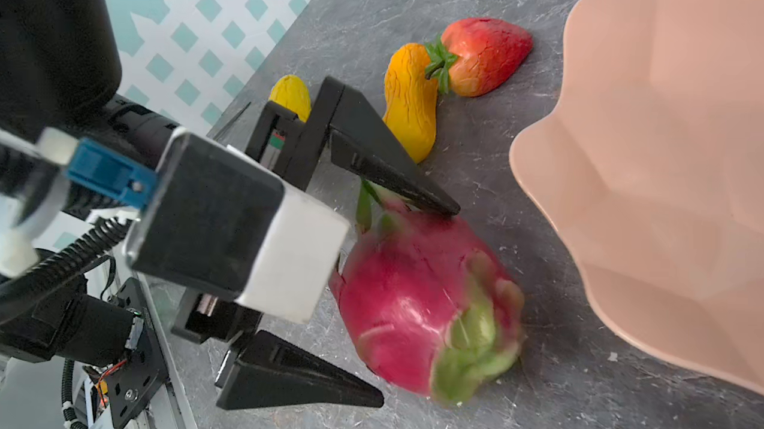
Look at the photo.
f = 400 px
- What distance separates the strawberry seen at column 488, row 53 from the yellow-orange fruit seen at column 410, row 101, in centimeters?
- 6.7 cm
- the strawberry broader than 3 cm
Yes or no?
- yes
